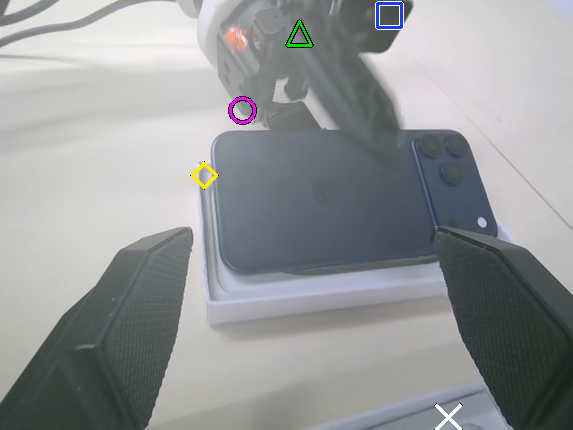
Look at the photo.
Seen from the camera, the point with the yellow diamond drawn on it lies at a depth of 19.0 centimetres.
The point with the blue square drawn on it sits 19.3 centimetres from the camera.
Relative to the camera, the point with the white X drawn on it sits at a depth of 14.1 centimetres.
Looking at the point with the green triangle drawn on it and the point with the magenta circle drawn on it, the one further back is the point with the magenta circle drawn on it.
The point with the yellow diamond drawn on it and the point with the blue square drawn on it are 13.4 centimetres apart.
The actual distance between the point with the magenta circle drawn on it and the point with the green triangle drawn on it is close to 5.5 centimetres.
